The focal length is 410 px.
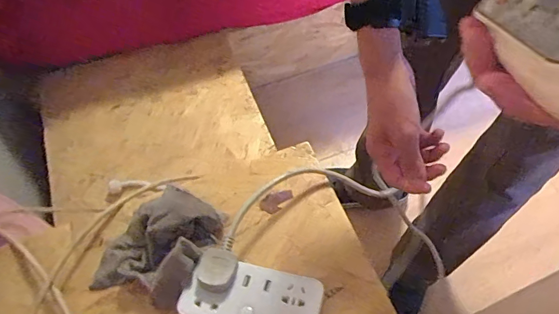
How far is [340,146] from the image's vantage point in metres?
1.208

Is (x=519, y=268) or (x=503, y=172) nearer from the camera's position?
(x=503, y=172)

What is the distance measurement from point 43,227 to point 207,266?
0.452m

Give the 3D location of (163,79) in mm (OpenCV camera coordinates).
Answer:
(-268, -181, 1009)

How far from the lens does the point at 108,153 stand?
87.2cm

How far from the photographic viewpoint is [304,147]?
21.93 inches

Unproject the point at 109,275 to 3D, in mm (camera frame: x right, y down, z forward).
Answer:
(-186, 132, 468)

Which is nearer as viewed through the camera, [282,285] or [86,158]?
[282,285]

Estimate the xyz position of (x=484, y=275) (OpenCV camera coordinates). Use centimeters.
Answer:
(49.1, 28.5, 93.8)

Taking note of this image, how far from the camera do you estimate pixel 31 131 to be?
0.974 metres

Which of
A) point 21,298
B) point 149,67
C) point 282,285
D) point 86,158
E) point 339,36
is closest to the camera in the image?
point 282,285

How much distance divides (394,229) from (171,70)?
2.185ft

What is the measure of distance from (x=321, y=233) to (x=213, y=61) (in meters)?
0.698

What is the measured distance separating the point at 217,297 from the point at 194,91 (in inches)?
25.64

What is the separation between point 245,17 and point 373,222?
0.628 meters

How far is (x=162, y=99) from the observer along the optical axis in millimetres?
972

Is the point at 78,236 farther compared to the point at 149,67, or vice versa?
the point at 149,67

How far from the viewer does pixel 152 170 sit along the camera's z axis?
2.776ft

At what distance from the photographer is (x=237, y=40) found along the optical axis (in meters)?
1.107

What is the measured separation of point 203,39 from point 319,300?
846mm

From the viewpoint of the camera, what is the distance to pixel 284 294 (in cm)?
42.0

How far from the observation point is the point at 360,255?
0.474 m

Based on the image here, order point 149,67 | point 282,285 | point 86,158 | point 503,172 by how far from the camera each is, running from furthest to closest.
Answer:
point 149,67 → point 86,158 → point 503,172 → point 282,285
